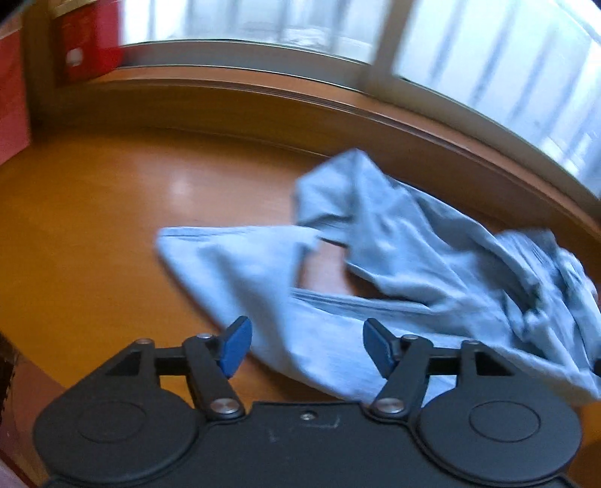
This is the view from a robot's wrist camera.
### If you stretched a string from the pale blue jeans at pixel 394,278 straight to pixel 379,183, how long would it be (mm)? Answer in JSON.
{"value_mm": 139}

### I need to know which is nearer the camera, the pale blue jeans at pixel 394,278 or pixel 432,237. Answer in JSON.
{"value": "pale blue jeans at pixel 394,278"}

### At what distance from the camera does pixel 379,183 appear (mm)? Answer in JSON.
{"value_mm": 353}

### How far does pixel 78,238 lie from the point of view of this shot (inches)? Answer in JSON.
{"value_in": 10.0}

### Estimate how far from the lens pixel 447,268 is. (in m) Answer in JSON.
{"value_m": 0.289}

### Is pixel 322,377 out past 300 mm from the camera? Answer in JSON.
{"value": false}

